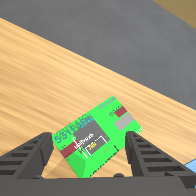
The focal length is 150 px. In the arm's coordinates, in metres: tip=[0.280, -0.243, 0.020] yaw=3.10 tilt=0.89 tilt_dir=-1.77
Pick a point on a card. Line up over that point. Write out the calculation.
Card: at (95, 137)
Where the gripper would land if it went straight down: (84, 149)
Offset right in the image ≈ 0.010 m
Offset up in the image ≈ 0.013 m
Image right, in the arm's axes = (cos(yaw), sin(yaw)) = (cos(3.10), sin(3.10)) = (-0.999, 0.042)
Image up, in the arm's axes = (-sin(yaw), cos(yaw)) = (-0.042, -0.999)
Move = offset right × image right + offset up × image up = 0.010 × (-0.999, 0.042) + 0.013 × (-0.042, -0.999) = (-0.011, -0.013) m
Goal = tip + move = (0.280, -0.243) + (-0.011, -0.013) = (0.269, -0.256) m
Distance to move = √((-0.011)² + (-0.013)²) = 0.017 m
Lined up already (within 0.02 m)? 0.017 < 0.02, so yes
